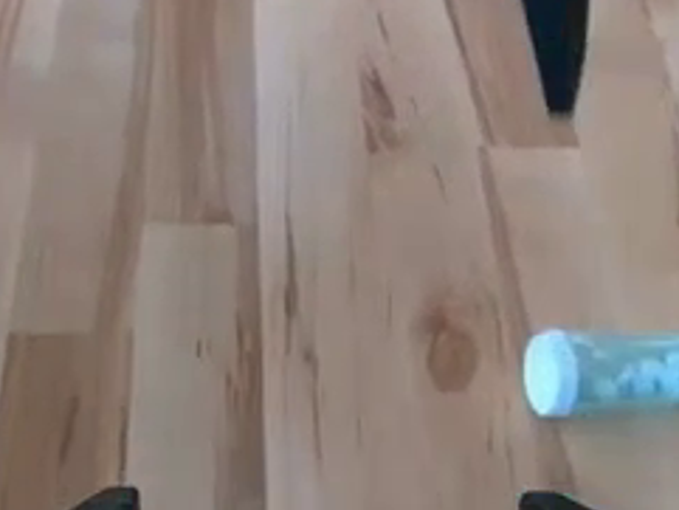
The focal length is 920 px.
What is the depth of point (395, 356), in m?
0.315
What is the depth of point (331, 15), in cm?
41.3
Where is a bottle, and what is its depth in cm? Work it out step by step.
Position in the image: (598, 370)
Opposite edges: (629, 336), (629, 409)
Size in pixels = 409 - 336 = 73 px
True size ≈ 2.4 cm
Distance = focal length × true size / size in pixels = 920 × 2.4 / 73 = 30.2 cm
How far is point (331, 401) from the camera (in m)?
0.304
